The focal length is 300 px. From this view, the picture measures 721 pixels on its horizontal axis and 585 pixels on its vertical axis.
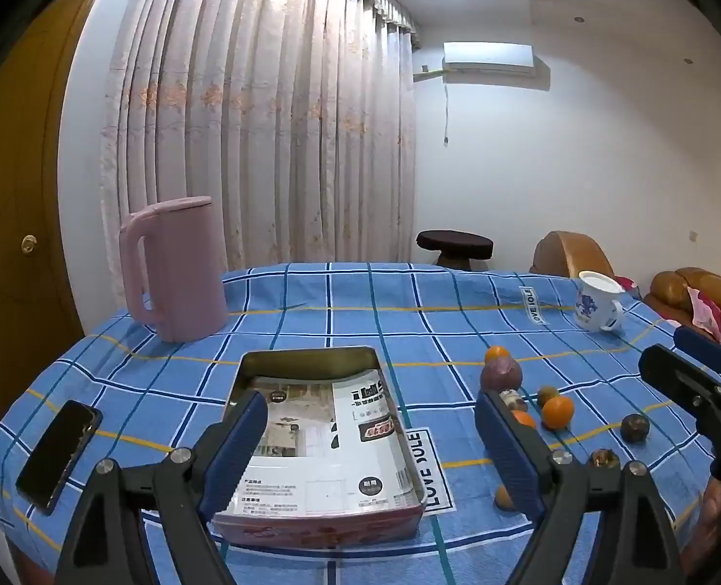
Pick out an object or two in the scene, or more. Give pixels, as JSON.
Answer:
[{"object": "tin box", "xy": [400, 439]}, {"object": "orange", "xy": [524, 419]}, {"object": "small brownish fruit", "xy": [504, 497]}]

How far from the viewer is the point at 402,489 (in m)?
0.198

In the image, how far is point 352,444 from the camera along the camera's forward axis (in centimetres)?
24.6

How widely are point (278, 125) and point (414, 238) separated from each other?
181.8 centimetres

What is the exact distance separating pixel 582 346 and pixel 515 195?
7.717 feet

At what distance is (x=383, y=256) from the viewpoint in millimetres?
2424

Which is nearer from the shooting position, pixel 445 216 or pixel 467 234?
pixel 467 234

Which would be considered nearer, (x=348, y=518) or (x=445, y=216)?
(x=348, y=518)

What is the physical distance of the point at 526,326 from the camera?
1.544 ft

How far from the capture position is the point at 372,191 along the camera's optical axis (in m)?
2.151

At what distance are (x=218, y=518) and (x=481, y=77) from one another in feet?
10.088

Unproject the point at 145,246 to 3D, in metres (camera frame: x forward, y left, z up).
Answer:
(0.355, 0.318, 0.074)

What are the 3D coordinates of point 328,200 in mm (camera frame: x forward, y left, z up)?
(1641, 182, 523)

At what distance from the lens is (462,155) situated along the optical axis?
2.409 metres

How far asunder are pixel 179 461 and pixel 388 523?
0.477 ft

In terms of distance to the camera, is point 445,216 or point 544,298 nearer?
point 544,298

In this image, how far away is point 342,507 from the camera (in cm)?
18.3

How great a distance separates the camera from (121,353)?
1.105 feet
